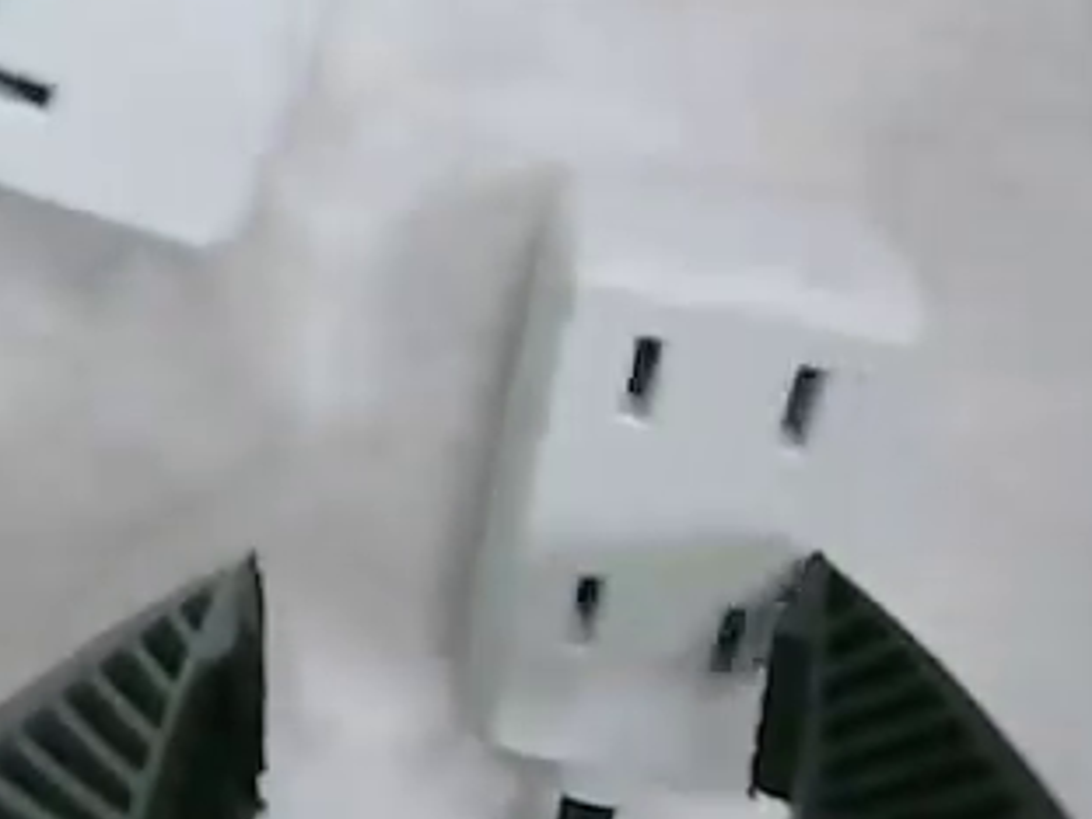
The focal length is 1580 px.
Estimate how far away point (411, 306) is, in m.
0.140
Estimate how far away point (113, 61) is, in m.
0.110
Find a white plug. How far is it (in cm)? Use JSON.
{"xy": [698, 348], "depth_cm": 12.2}
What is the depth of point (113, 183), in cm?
11.4
